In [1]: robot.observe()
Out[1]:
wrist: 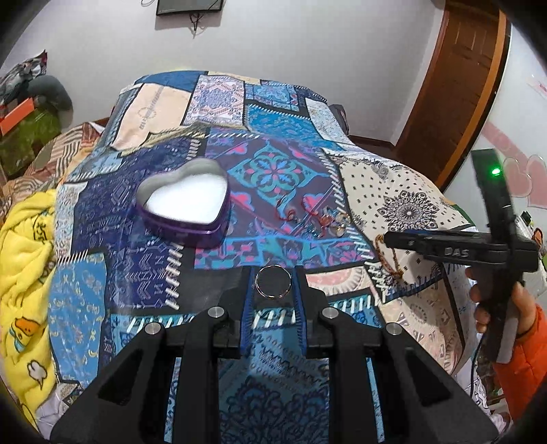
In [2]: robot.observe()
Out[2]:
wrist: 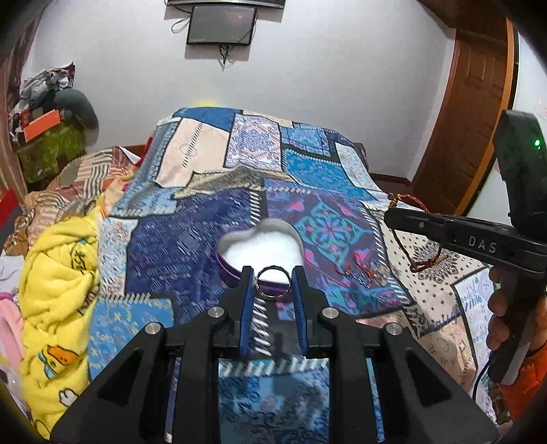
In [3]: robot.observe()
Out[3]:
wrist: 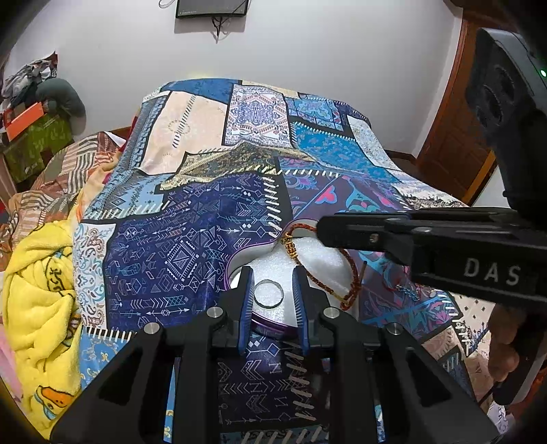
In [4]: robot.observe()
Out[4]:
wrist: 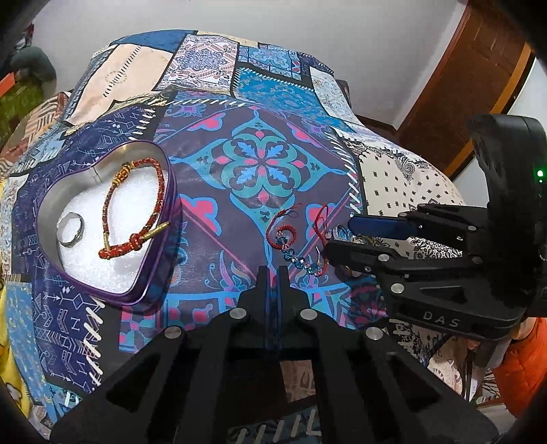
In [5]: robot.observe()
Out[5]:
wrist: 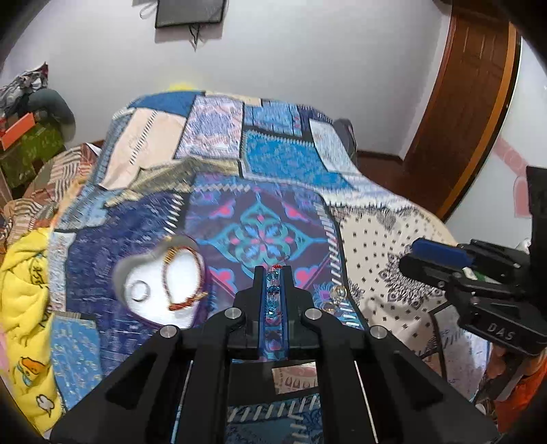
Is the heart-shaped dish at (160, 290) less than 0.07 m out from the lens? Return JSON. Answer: {"result": false}
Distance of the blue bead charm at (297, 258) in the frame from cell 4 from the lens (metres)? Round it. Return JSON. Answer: {"result_m": 0.14}
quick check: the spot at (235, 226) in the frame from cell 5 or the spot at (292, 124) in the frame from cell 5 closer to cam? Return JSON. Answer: {"result": "spot at (235, 226) in the frame from cell 5"}
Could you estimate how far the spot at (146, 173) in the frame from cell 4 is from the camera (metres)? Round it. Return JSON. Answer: {"result_m": 0.11}
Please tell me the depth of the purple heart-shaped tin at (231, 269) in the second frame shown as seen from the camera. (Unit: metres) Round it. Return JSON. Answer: {"result_m": 0.21}
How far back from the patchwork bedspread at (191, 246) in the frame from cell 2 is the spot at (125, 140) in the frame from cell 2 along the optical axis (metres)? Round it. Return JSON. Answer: {"result_m": 0.93}
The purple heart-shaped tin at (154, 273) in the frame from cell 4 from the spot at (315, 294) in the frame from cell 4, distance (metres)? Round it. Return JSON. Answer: {"result_m": 0.10}
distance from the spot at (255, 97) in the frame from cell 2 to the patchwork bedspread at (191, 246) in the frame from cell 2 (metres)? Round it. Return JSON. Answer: {"result_m": 1.33}
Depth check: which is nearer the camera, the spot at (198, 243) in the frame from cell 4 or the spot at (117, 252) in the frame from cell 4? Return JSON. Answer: {"result": "spot at (117, 252) in the frame from cell 4"}
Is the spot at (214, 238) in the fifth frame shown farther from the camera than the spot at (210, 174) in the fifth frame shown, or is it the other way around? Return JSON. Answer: {"result": "spot at (210, 174) in the fifth frame shown"}
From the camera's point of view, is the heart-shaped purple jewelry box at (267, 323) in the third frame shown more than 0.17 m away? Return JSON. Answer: {"result": false}
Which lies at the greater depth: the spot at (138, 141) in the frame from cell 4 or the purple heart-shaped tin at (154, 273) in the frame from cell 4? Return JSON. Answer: {"result": "spot at (138, 141) in the frame from cell 4"}
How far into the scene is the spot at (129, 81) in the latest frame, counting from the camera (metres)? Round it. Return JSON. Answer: {"result_m": 0.87}
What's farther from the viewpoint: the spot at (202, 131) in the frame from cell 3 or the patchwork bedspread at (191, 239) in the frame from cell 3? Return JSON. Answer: {"result": "spot at (202, 131) in the frame from cell 3"}
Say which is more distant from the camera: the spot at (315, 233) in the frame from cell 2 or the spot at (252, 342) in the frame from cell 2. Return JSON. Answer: {"result": "spot at (315, 233) in the frame from cell 2"}
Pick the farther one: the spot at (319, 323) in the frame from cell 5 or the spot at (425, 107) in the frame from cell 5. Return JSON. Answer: {"result": "spot at (425, 107) in the frame from cell 5"}
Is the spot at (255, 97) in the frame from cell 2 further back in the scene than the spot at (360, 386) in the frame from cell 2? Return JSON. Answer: {"result": true}
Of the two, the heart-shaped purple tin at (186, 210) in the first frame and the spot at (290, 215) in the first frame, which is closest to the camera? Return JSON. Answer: {"result": "heart-shaped purple tin at (186, 210) in the first frame"}
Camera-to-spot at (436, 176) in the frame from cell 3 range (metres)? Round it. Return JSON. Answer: {"result_m": 1.57}
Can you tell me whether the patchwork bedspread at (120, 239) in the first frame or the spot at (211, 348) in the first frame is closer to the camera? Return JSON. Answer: {"result": "spot at (211, 348) in the first frame"}
